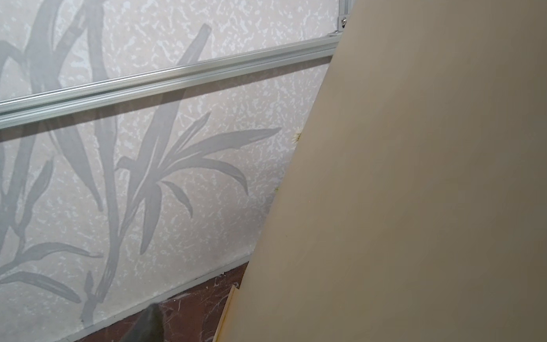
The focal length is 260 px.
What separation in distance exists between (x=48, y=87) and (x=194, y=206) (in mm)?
302

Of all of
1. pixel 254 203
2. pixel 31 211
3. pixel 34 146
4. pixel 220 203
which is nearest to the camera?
pixel 34 146

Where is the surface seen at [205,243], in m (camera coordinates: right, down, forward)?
(-0.149, 0.144, 0.555)

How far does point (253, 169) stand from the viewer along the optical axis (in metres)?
0.556

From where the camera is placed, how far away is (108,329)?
0.454 meters

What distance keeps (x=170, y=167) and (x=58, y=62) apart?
223 millimetres

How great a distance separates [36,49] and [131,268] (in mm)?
377

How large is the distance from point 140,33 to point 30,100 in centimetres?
17.2

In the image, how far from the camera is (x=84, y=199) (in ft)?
1.326

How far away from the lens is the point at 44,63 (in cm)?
31.7

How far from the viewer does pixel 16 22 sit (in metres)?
0.289

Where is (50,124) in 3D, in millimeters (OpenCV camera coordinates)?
(-327, -63, 343)

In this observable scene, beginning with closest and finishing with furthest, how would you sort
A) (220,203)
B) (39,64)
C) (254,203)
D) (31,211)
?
(39,64) < (31,211) < (220,203) < (254,203)

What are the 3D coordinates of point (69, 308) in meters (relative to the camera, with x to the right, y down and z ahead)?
(-0.381, 0.240, 0.449)

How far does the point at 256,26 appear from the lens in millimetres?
454

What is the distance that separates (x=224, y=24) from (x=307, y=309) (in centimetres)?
43.2

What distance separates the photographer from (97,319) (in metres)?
0.482

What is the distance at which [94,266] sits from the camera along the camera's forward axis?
0.449m

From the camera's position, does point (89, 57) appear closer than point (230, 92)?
Yes

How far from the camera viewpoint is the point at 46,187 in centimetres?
36.8

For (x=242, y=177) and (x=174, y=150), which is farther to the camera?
(x=242, y=177)

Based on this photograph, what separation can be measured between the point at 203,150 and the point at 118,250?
236 millimetres

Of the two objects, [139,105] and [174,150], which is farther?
[174,150]
